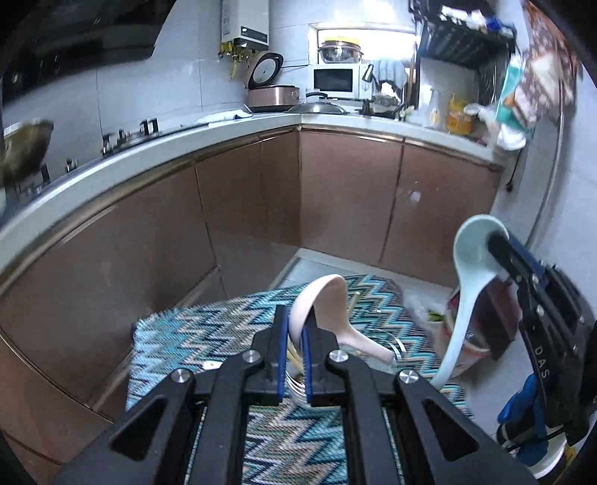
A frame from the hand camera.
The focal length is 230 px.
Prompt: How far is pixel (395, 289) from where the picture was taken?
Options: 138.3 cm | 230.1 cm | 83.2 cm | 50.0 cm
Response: 50.0 cm

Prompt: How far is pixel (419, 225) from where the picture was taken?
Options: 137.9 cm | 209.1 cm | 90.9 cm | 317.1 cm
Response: 90.9 cm

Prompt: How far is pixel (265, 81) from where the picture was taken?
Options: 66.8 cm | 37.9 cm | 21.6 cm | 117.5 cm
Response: 117.5 cm

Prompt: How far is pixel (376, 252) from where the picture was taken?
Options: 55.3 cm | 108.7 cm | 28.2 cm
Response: 108.7 cm

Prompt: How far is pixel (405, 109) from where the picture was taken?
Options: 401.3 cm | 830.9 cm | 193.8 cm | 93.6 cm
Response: 93.6 cm

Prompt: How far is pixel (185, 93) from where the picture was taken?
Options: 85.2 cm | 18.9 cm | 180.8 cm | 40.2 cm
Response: 85.2 cm

